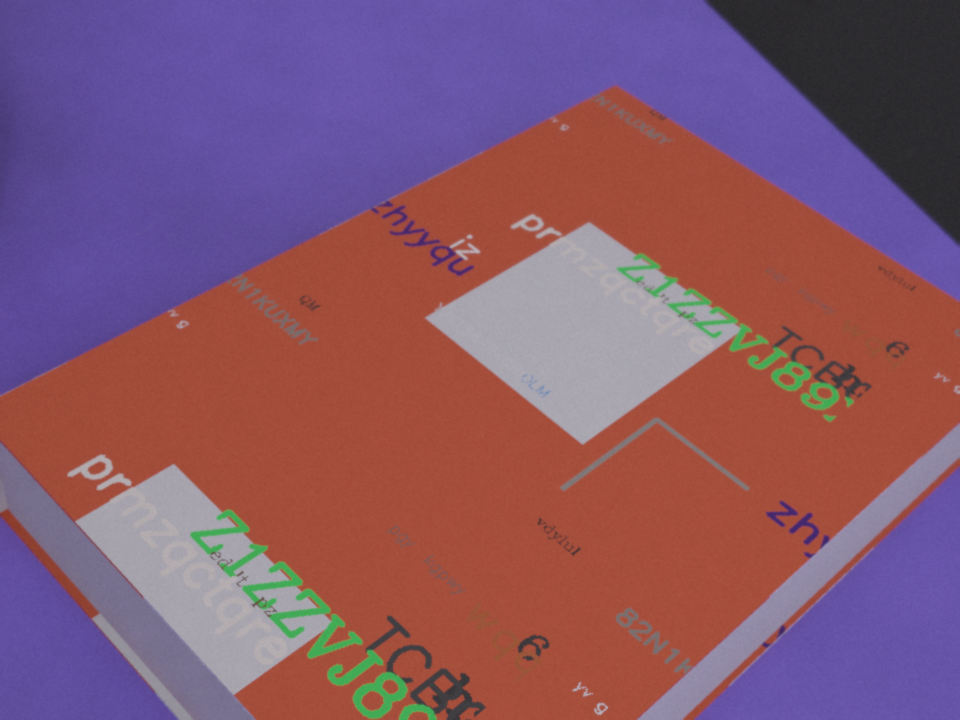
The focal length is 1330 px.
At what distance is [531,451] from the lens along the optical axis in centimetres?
27.8

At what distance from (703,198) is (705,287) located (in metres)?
0.04

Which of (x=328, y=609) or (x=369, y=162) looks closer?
(x=328, y=609)

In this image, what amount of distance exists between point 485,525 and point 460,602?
0.063ft

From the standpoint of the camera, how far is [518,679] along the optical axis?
239mm

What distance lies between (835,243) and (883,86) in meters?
1.44

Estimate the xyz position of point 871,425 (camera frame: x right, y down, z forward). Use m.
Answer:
(0.087, 0.014, 0.294)

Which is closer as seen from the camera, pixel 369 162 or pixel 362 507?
pixel 362 507

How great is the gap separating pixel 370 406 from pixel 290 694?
7.0cm

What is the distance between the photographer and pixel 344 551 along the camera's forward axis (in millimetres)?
255

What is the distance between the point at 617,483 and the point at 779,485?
0.04 metres

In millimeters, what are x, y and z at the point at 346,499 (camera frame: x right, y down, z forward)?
(-26, 28, 264)

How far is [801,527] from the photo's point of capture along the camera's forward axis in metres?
0.27

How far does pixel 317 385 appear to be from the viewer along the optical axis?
0.933 ft

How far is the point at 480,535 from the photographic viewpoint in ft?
0.86

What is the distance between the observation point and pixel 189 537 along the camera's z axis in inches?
9.96

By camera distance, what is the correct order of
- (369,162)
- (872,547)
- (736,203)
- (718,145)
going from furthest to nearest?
(718,145) > (369,162) > (736,203) > (872,547)

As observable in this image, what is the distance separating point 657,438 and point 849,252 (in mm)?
88

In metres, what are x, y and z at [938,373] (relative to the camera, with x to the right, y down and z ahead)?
(0.106, 0.003, 0.308)

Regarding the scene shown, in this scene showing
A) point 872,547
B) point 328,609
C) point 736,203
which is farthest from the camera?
point 736,203

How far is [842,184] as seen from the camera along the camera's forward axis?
0.41m

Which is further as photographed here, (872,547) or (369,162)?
(369,162)

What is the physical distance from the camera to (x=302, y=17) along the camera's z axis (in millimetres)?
448
